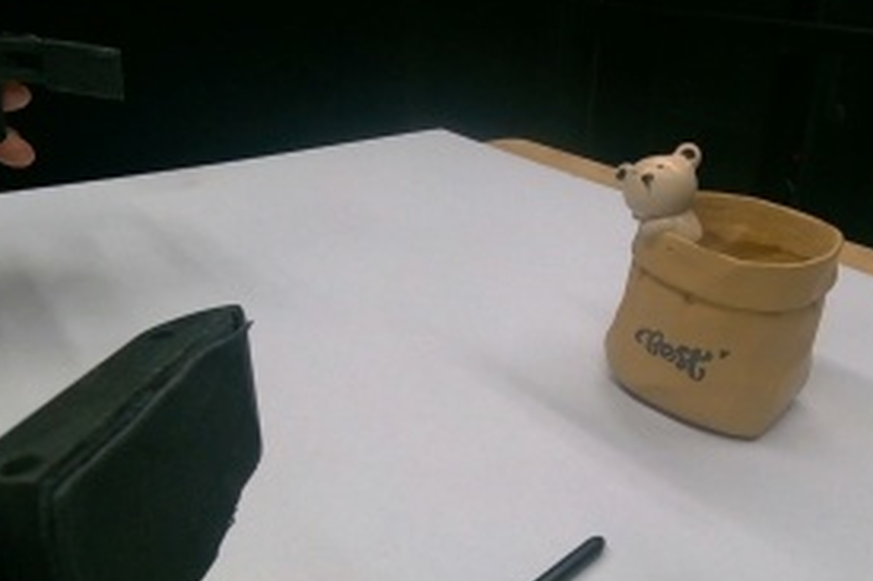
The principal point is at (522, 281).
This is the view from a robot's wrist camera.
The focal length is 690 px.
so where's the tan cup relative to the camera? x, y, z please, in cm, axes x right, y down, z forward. (7.0, 2.3, 25.7)
